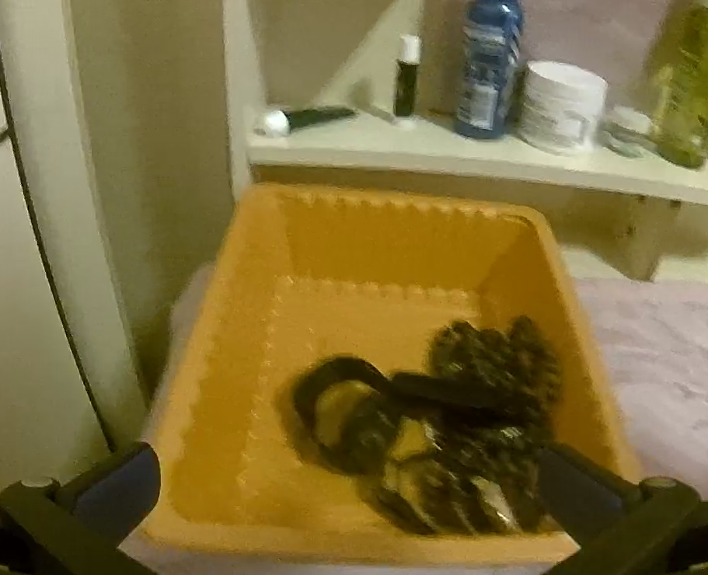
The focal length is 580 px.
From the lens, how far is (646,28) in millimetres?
389

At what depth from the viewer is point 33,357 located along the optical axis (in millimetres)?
466

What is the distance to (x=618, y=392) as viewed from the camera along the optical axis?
336mm

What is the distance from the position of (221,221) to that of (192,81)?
13.4 cm

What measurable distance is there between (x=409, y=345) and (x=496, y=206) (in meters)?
0.117

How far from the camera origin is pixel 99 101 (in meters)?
0.451

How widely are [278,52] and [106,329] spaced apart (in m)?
0.311

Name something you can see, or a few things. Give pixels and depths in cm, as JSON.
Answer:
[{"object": "orange plastic tray", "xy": [226, 360], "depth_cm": 28.0}]

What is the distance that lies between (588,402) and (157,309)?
451mm

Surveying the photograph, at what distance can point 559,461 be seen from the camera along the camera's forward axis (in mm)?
116

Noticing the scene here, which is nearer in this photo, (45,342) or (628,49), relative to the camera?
(628,49)

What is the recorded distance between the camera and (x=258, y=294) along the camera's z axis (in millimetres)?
349

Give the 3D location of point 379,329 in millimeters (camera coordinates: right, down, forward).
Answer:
(16, 27, 374)

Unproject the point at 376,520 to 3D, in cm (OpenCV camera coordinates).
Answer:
(1.1, 11.0, 25.9)

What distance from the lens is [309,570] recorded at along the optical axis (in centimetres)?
23.5

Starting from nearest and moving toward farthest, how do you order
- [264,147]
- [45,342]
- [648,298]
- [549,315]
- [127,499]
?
1. [127,499]
2. [549,315]
3. [264,147]
4. [648,298]
5. [45,342]

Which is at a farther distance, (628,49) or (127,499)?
(628,49)

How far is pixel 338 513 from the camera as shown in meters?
0.263
